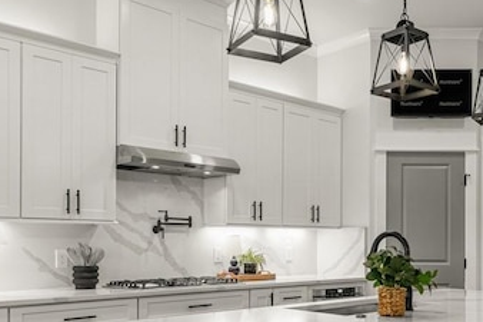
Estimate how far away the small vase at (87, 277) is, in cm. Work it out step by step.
Edge pixels: (72, 277), (98, 277)
True span ≈ 16.9 cm
Span in pixels = 98 − 72 = 26 px
Focal length ≈ 630 px
Depth = focal length × true span / span in pixels = 630 × 16.9 / 26 = 409.5 cm
